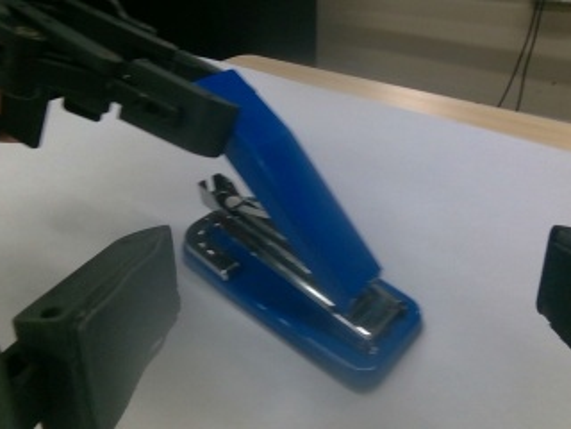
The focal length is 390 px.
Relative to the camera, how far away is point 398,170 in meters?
0.277

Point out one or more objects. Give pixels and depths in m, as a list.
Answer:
- metal staple channel (250,236): 0.196 m

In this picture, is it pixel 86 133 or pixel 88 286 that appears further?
pixel 86 133

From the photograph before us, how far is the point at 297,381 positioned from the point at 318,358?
13 millimetres

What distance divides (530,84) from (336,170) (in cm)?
122.3

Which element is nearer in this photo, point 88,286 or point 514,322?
point 88,286

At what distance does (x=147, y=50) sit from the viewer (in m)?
0.178

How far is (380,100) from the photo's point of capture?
1.405ft

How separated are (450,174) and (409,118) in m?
0.093

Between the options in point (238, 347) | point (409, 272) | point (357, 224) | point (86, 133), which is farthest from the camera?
point (86, 133)

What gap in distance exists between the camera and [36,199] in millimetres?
297

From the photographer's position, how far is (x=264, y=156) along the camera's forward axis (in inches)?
6.13

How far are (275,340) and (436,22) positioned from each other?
1.369m

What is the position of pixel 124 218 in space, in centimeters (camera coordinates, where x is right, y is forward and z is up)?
(-10.6, 26.7, -0.3)

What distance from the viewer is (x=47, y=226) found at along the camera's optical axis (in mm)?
269

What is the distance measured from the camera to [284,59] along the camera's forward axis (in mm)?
1161

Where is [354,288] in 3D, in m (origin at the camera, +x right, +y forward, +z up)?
(0.028, 0.155, -0.030)

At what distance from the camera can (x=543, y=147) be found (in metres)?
0.283
